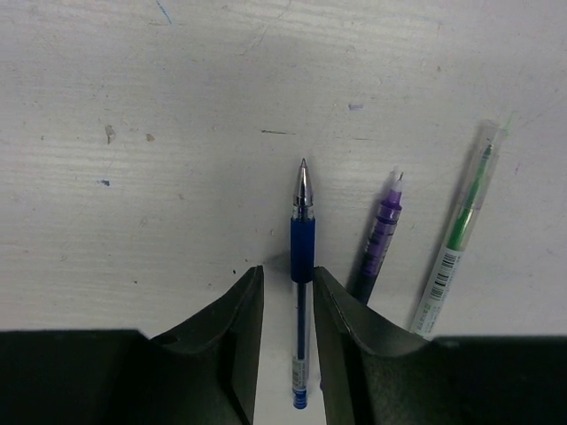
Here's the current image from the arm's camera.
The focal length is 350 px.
What would the small translucent pen cap @ 491,135 measure tip to tip?
[A] 1.5 cm
[B] 3.6 cm
[C] 2.3 cm
B
How long would a straight line from the blue pen @ 304,217 to the small translucent pen cap @ 491,135 be?
[A] 17.1 cm
[B] 8.3 cm
B
Of the blue cap @ 299,396 and the blue pen, which has the smaller depth?
[A] the blue pen
[B] the blue cap
A
